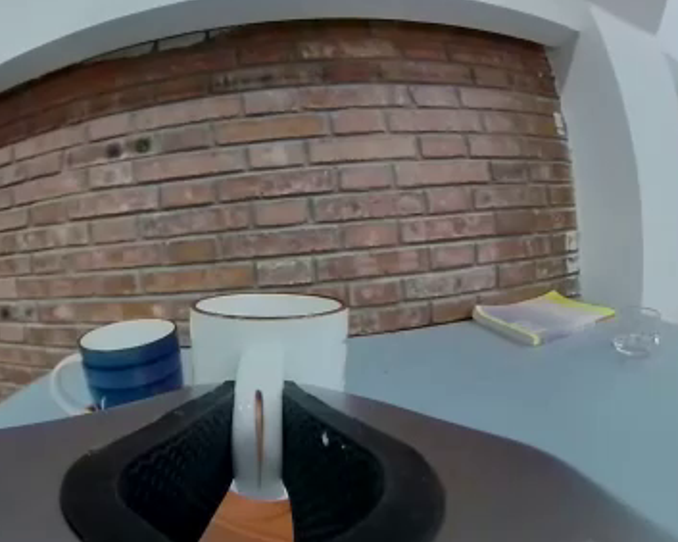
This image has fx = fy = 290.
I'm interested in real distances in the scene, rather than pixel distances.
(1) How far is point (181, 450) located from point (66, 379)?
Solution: ~0.193 meters
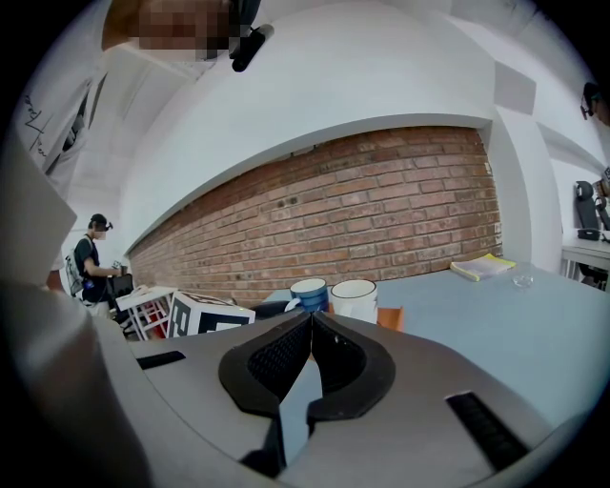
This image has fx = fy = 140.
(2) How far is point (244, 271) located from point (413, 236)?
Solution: ~0.905 meters
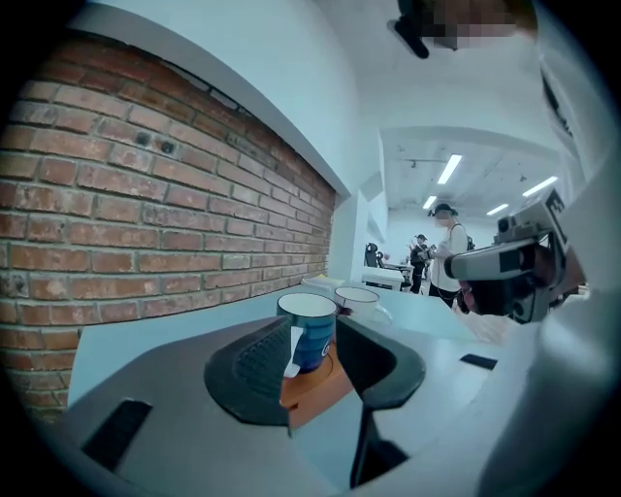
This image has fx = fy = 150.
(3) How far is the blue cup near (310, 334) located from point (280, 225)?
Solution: ~0.562 meters
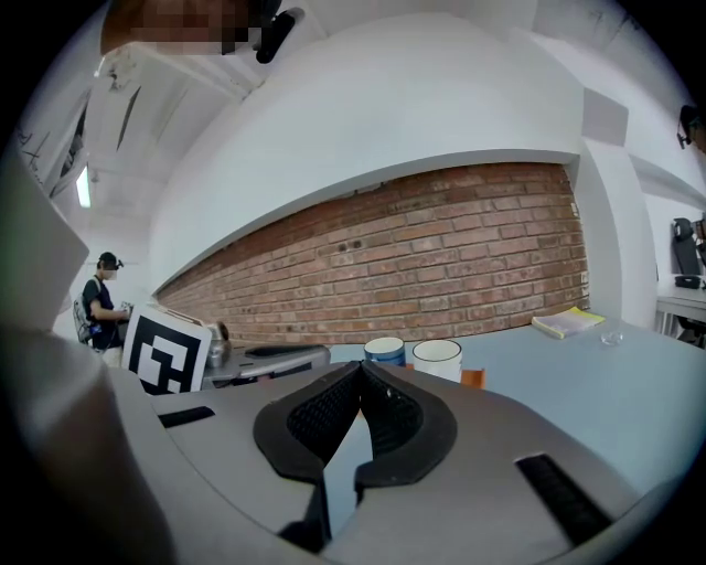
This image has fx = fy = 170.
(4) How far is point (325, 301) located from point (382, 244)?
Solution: ~0.365 meters
